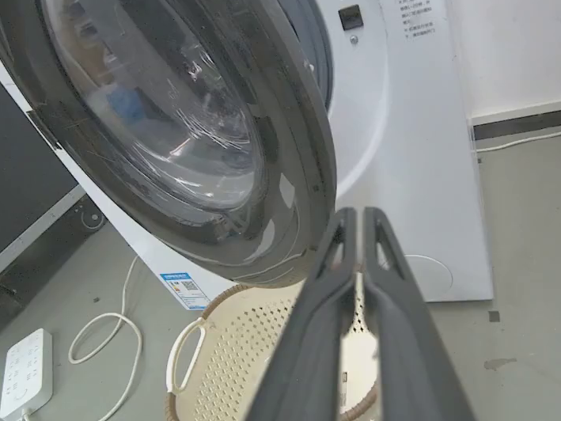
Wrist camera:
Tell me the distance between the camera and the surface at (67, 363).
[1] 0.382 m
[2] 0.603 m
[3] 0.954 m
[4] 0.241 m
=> 3
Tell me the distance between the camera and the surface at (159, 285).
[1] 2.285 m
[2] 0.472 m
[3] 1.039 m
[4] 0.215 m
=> 3
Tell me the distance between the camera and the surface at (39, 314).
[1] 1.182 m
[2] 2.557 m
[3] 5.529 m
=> 1
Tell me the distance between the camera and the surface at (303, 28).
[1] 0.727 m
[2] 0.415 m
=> 2
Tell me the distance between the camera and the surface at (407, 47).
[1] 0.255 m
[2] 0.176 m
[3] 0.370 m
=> 3
